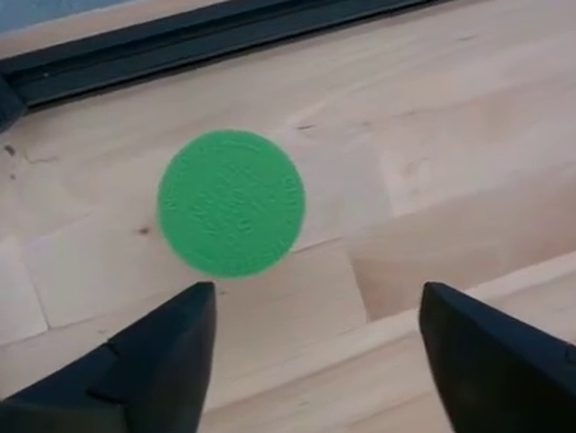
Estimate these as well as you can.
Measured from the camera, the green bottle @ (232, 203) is 14.5 centimetres away.
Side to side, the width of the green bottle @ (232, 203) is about 4.4 centimetres.
